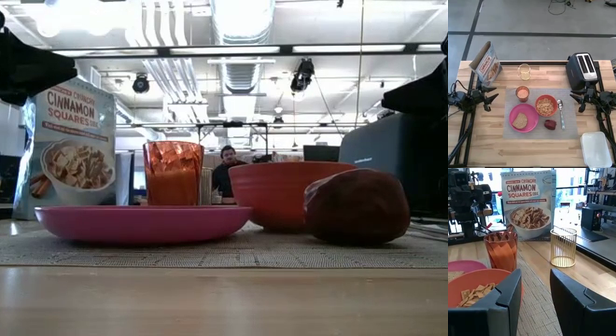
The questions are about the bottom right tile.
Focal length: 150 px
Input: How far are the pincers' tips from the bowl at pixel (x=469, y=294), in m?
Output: approx. 0.235 m
